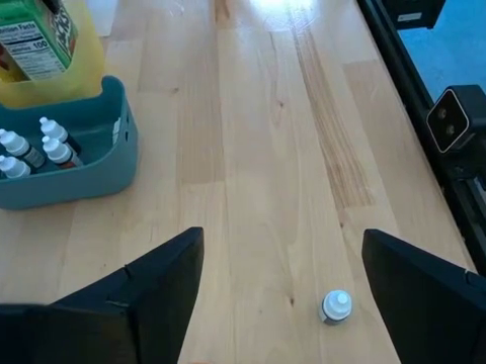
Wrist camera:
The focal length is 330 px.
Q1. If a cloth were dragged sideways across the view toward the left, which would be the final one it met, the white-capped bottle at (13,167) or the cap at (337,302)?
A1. The white-capped bottle.

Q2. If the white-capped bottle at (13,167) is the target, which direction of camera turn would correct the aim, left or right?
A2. Left.

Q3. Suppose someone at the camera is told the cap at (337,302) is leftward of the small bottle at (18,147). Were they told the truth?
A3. No.

